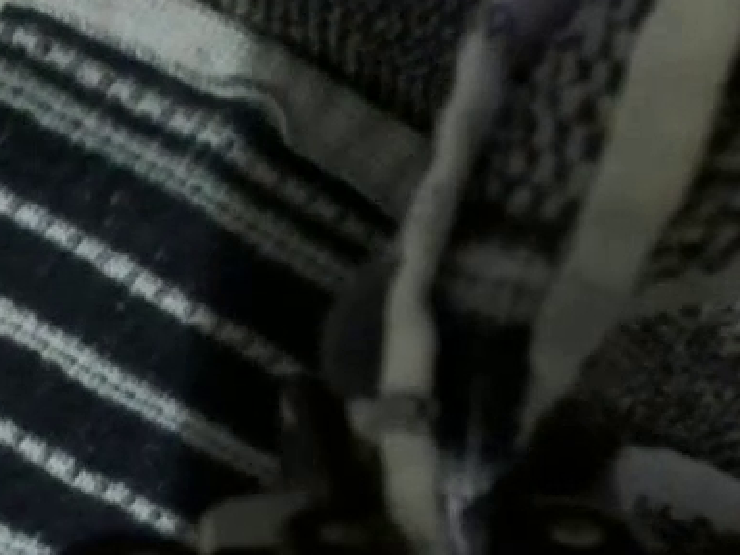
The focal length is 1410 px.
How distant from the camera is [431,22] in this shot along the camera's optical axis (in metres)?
0.22

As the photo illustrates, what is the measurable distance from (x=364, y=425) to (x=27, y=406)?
11.2 cm

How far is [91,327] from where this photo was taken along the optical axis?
0.24 meters

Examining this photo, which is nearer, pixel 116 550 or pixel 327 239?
pixel 116 550

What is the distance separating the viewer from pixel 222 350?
241 mm

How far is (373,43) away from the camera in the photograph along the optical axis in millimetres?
222

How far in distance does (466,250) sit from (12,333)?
0.12m

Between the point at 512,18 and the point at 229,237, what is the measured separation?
0.10m

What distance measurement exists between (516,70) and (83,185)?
4.05 inches

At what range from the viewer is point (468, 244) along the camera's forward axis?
15.1 centimetres

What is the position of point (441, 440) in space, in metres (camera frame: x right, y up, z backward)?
(0.007, -0.017, -0.148)

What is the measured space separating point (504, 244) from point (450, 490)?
0.085 ft

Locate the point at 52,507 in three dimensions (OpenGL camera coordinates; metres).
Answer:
(-0.058, -0.043, -0.254)

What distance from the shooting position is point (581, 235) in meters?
0.14

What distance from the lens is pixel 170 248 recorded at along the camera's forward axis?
234mm

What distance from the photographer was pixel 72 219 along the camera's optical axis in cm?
23.2

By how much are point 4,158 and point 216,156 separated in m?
0.04

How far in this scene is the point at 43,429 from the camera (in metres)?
0.25

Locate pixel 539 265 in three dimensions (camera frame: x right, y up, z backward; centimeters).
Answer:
(1.7, 0.1, -14.7)
